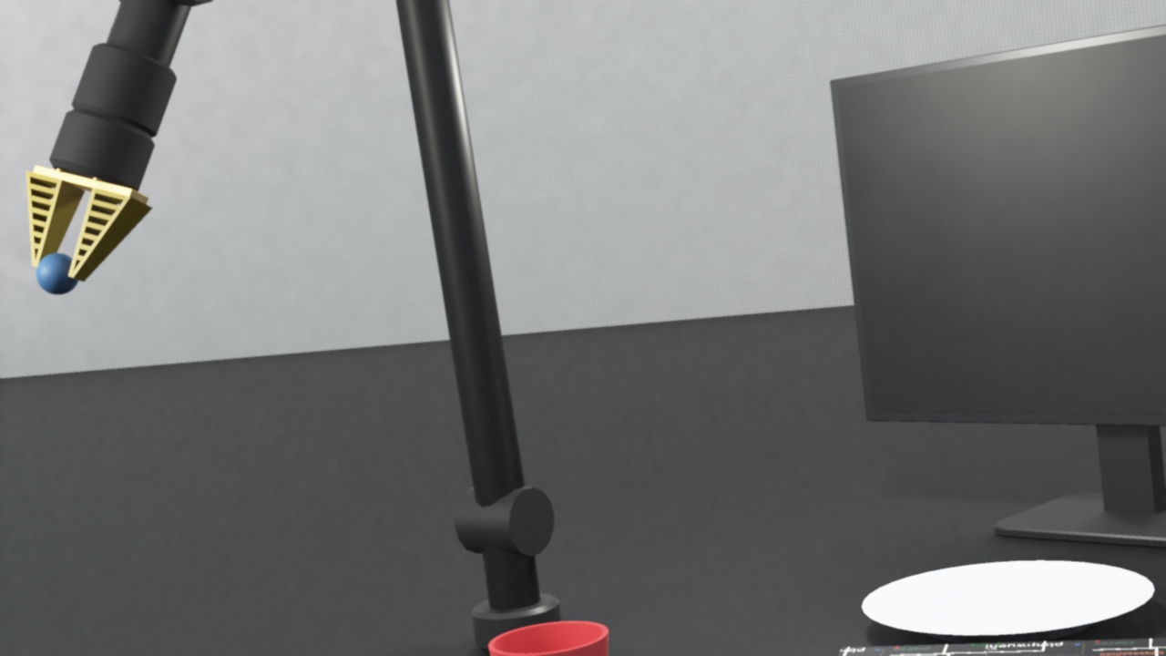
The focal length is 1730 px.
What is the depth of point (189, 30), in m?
5.490
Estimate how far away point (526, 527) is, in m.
1.502
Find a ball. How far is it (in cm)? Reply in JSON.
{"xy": [56, 274], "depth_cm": 117.8}
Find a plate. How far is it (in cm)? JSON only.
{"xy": [1007, 600], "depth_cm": 145.9}
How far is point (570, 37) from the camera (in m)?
4.965
